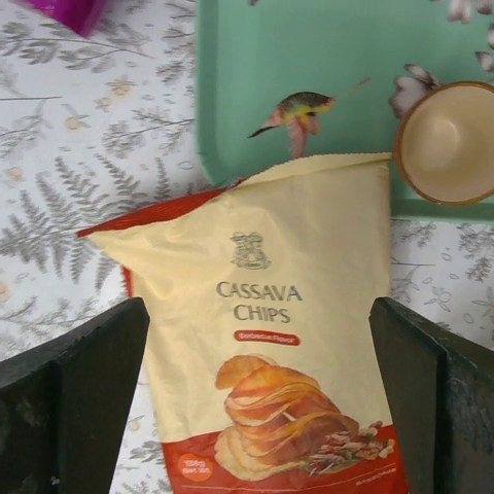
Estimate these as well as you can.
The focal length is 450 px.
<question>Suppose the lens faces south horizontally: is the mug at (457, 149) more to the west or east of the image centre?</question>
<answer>west</answer>
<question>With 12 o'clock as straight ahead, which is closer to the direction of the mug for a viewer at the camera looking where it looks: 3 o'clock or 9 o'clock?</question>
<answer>3 o'clock</answer>
